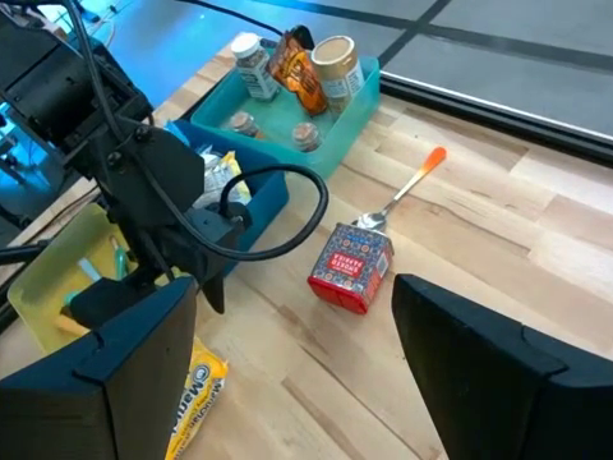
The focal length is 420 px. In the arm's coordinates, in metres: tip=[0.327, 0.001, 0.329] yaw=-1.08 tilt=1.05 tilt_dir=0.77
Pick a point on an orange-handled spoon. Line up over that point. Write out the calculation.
Orange-handled spoon: at (372, 221)
Spot straight below the gripper: (447, 457)
Error right in the image: about -0.024 m
Error up in the image: about 0.251 m
Image right, in the arm's axes = (cos(yaw), sin(yaw)) = (cos(-1.08), sin(-1.08)) = (0.471, -0.882)
Image up, in the arm's axes = (-sin(yaw), cos(yaw)) = (0.882, 0.471)
Move = error right * image right + error up * image up = -0.024 * (0.471, -0.882) + 0.251 * (0.882, 0.471) = (0.210, 0.139) m
Target = tip + move = (0.327, 0.001) + (0.210, 0.139) = (0.537, 0.140) m
Length of the move = sqrt(0.210^2 + 0.139^2) = 0.252 m
Already lined up (within 0.02 m)? 0.252 >= 0.02, so no
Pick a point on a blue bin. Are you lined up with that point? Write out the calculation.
Blue bin: at (267, 184)
Spot straight below the gripper: (447, 457)
Error right in the image: about -0.135 m
Error up in the image: about 0.306 m
Image right, in the arm's axes = (cos(yaw), sin(yaw)) = (cos(-1.08), sin(-1.08)) = (0.471, -0.882)
Image up, in the arm's axes = (-sin(yaw), cos(yaw)) = (0.882, 0.471)
Move = error right * image right + error up * image up = -0.135 * (0.471, -0.882) + 0.306 * (0.882, 0.471) = (0.206, 0.263) m
Target = tip + move = (0.327, 0.001) + (0.206, 0.263) = (0.533, 0.264) m
Length of the move = sqrt(0.206^2 + 0.263^2) = 0.334 m
Lined up (within 0.02 m)? 0.334 >= 0.02, so no
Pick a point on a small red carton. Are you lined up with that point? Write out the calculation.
Small red carton: at (349, 270)
Spot straight below the gripper: (447, 457)
Error right in the image: about -0.053 m
Error up in the image: about 0.173 m
Image right, in the arm's axes = (cos(yaw), sin(yaw)) = (cos(-1.08), sin(-1.08)) = (0.471, -0.882)
Image up, in the arm's axes = (-sin(yaw), cos(yaw)) = (0.882, 0.471)
Move = error right * image right + error up * image up = -0.053 * (0.471, -0.882) + 0.173 * (0.882, 0.471) = (0.128, 0.128) m
Target = tip + move = (0.327, 0.001) + (0.128, 0.128) = (0.455, 0.129) m
Length of the move = sqrt(0.128^2 + 0.128^2) = 0.181 m
Lined up (within 0.02 m)? 0.181 >= 0.02, so no
